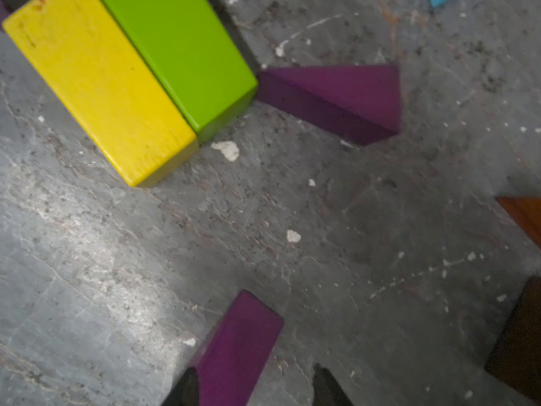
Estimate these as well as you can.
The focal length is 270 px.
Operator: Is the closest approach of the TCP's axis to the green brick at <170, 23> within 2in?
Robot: No.
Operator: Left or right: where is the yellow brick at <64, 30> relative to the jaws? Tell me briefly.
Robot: Left.
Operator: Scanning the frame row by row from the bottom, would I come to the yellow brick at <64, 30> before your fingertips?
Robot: No.
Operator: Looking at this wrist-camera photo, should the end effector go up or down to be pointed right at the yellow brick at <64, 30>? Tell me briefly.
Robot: The gripper should go up.
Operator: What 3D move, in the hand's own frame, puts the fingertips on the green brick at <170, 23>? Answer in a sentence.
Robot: It's 1.2in to the left, 4.1in up and 1.8in forward in the gripper's frame.
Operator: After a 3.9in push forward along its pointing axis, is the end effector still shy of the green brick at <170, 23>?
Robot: No.
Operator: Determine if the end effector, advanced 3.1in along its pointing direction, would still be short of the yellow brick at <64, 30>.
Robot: No.
